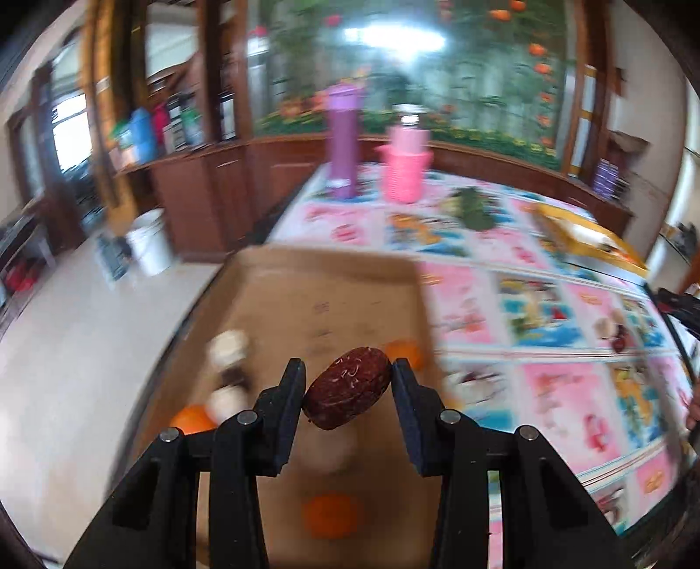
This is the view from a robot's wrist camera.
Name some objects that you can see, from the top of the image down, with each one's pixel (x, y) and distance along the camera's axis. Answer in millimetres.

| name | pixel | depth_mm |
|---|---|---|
| purple tumbler | [344, 100] | 368 |
| pink plastic basket | [402, 180] | 450 |
| green vegetable | [474, 216] | 412 |
| white bucket | [147, 237] | 1354 |
| cardboard box | [315, 307] | 278 |
| orange fruit | [409, 349] | 210 |
| orange fruit | [192, 419] | 153 |
| orange fruit | [329, 516] | 116 |

